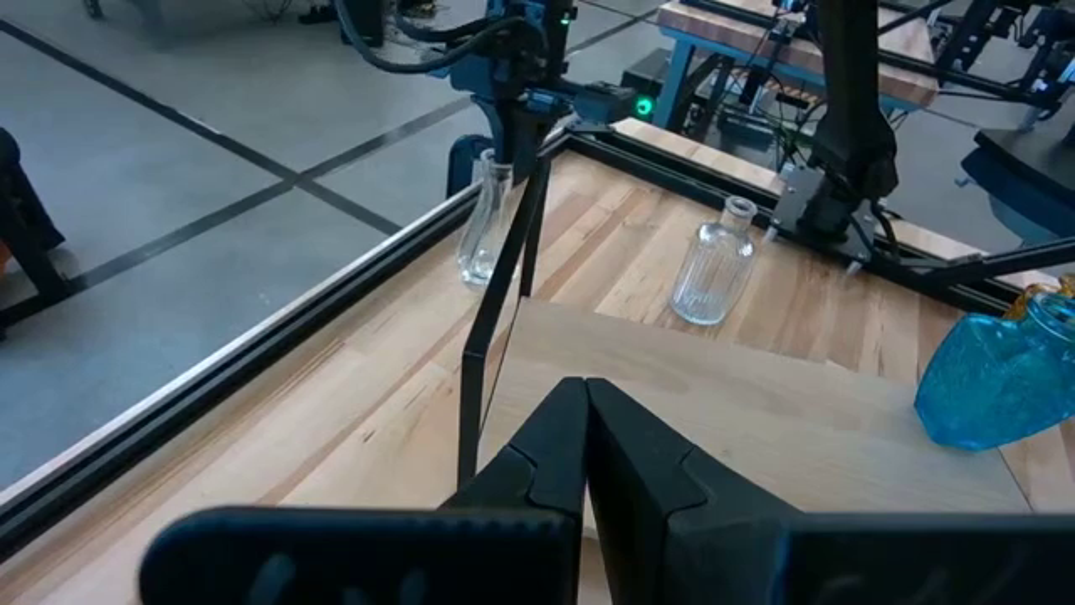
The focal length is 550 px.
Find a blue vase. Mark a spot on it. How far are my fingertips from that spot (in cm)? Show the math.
Where the fingertips would meet: pixel (591, 402), depth ~ 11.0 cm
Blue vase: pixel (995, 397), depth ~ 38.3 cm
Forward = object depth - fingertip depth = 38.3 - 11.0 = 27.3 cm
Right of the fingertips ~ 31.3 cm
Down from the fingertips ~ 4.5 cm
Total distance = sqrt(forward**2 + right**2 + down**2) = sqrt(27.3**2 + 31.3**2 + 4.5**2) = 41.8 cm
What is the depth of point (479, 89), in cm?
41.5
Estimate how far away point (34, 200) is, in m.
1.560
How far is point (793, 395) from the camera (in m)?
0.444
